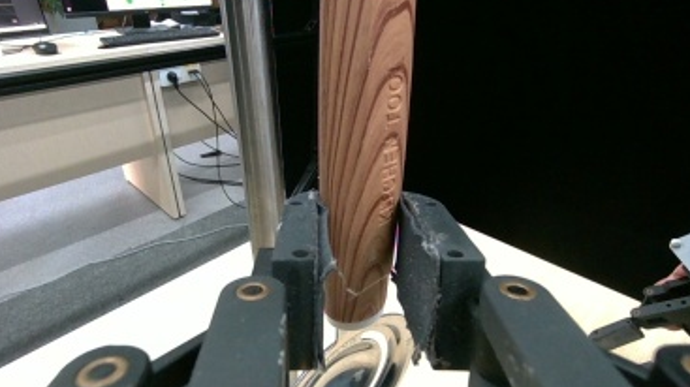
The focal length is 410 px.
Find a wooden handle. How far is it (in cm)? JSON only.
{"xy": [367, 23], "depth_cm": 8.3}
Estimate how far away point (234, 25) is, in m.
0.15
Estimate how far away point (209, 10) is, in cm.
194.2
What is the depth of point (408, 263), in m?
0.09
